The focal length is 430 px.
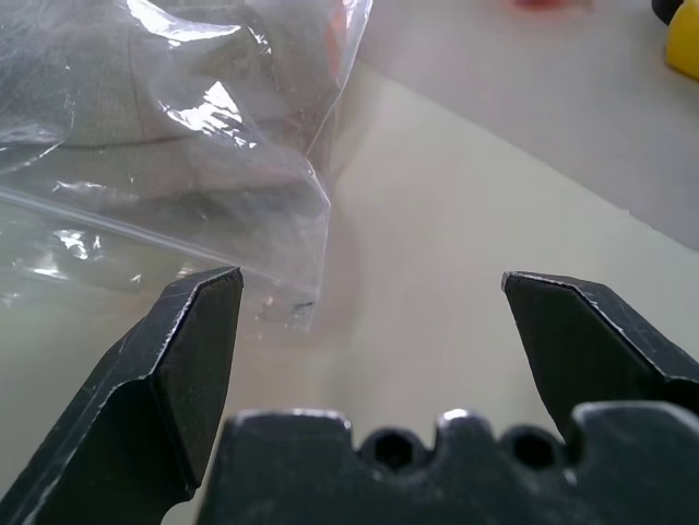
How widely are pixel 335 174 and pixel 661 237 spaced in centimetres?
14.6

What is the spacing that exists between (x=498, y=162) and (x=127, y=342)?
0.615 ft

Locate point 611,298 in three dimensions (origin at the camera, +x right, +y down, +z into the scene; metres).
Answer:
(0.045, 0.006, 0.072)

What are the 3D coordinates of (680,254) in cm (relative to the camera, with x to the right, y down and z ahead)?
(14.5, -0.3, 18.3)

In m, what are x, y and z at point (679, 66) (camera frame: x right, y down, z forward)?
(0.200, -0.116, 0.255)

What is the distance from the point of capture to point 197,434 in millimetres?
67

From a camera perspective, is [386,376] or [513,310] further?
[386,376]

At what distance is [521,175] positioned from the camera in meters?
0.202

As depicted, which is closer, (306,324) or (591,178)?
(306,324)

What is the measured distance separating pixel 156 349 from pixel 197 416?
1.4 centimetres

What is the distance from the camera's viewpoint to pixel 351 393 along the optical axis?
13.8 cm

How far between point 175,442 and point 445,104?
0.692ft

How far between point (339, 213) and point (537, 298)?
10.1 centimetres

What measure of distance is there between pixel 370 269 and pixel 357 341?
1.17 inches

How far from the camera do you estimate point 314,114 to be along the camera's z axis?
0.651 ft

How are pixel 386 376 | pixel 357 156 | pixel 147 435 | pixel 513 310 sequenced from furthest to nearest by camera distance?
pixel 357 156 → pixel 386 376 → pixel 513 310 → pixel 147 435

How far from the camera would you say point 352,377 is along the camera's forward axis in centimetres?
14.1

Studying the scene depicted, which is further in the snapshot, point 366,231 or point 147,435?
point 366,231

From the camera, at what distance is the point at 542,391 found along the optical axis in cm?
8.7

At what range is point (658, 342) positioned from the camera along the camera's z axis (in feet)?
0.206

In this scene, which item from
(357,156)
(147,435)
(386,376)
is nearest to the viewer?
(147,435)

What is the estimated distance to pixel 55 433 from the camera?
52 mm

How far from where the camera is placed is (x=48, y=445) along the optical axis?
0.052 meters
